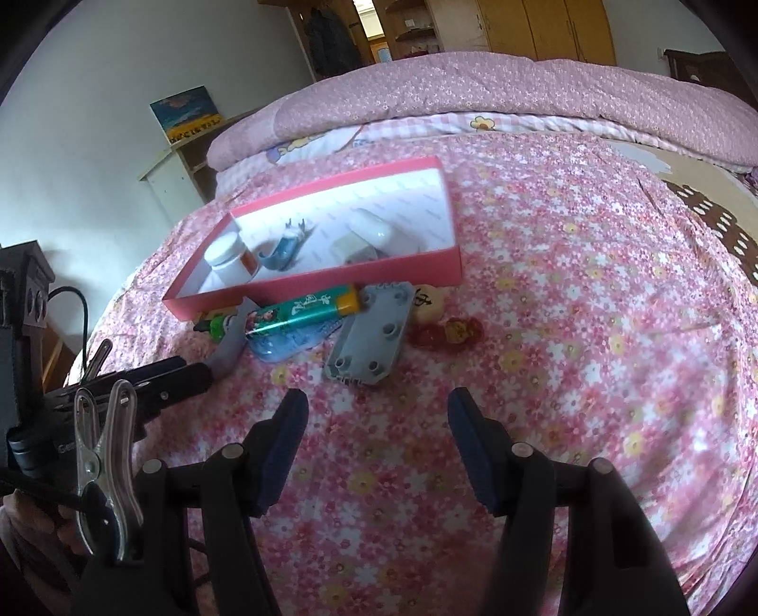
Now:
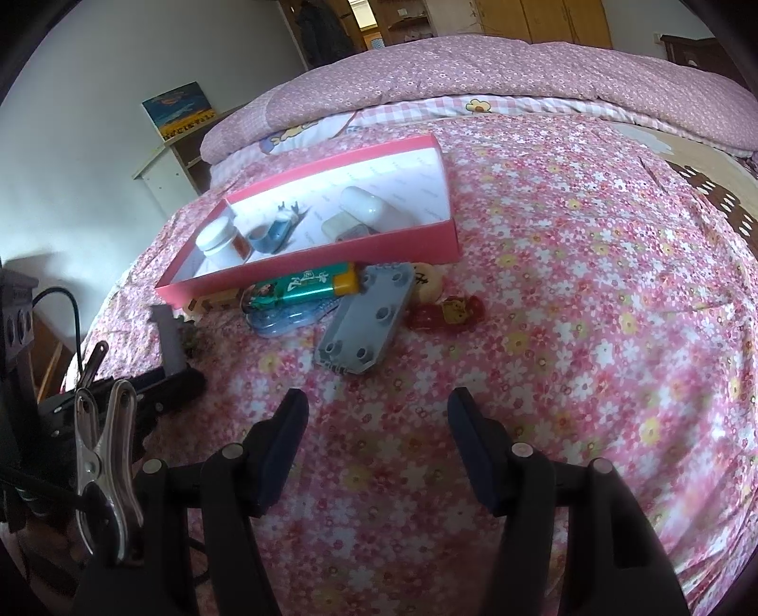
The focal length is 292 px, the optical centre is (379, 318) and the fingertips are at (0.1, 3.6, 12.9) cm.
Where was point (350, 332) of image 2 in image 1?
[357, 347]
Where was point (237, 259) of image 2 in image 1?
[244, 275]
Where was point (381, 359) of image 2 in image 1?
[391, 372]
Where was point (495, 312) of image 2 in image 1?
[493, 333]
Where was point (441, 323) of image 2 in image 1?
[443, 342]
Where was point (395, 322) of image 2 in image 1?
[401, 338]
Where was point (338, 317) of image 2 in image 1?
[343, 335]
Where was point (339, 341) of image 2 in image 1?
[348, 356]
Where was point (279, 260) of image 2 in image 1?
[286, 280]
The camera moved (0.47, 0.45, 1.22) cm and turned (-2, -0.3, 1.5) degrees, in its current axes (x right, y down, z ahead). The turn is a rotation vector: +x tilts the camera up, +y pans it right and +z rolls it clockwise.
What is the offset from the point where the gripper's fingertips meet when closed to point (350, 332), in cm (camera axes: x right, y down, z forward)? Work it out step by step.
In image 1: (357, 347)
Lens distortion: small
Corrected for the turn = (357, 347) rotated by (2, 0.3, -1.5) degrees = (359, 337)
Shift in x = 359 - 350 = 9 px, too small to triangulate
Depth ≈ 15.3 cm
Right of the camera = (x - centre x) * depth / focal length = (350 - 379) * 15.3 / 292 = -1.5 cm
Down from the camera = (y - centre y) * depth / focal length = (332 - 318) * 15.3 / 292 = 0.7 cm
From the fingertips = (right, down, depth) - fingertips = (-1.5, 0.7, 15.3) - (0.1, 3.6, 12.9) = (-1.6, -2.9, 2.4) cm
Between the fingers? no
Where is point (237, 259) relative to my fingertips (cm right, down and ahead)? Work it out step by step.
In image 1: (244, 275)
Lens distortion: too large to triangulate
Depth ≈ 24.3 cm
Right of the camera ≈ -13.1 cm
Down from the camera ≈ -5.4 cm
From the fingertips = (right, down, depth) - fingertips = (-13.1, -5.4, 24.3) - (0.1, 3.6, 12.9) = (-13.2, -9.0, 11.4) cm
Between the fingers? no
